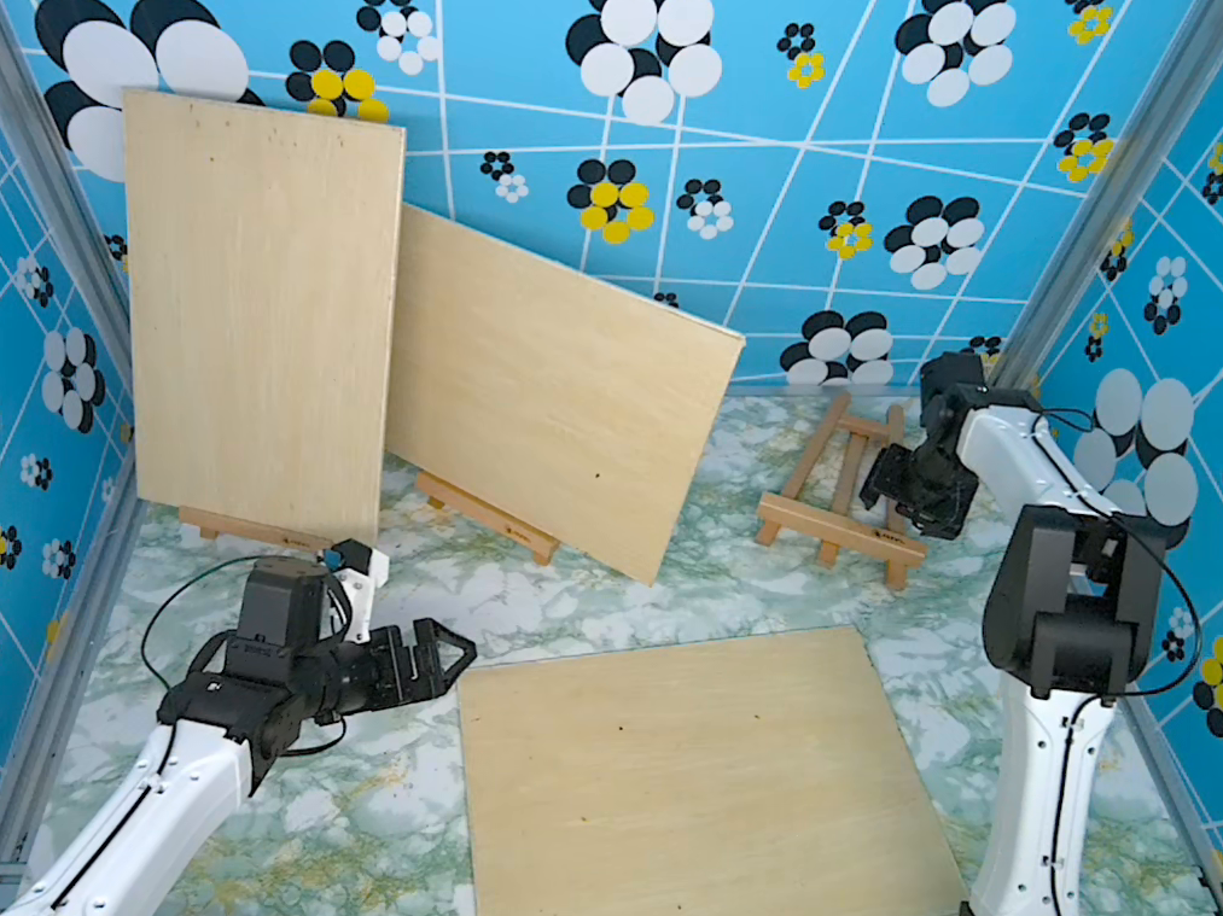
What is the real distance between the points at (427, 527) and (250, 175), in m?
0.445
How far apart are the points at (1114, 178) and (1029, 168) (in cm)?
8.7
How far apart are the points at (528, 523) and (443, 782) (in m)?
0.295
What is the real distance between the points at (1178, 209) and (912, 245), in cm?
26.4
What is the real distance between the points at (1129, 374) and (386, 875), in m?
0.974
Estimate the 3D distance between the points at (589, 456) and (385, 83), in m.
0.450
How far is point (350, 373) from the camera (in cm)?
92.6
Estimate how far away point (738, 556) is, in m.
1.062
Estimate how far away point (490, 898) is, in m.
0.818
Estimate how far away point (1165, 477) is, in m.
0.959
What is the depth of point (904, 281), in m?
1.136
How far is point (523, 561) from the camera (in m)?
1.054
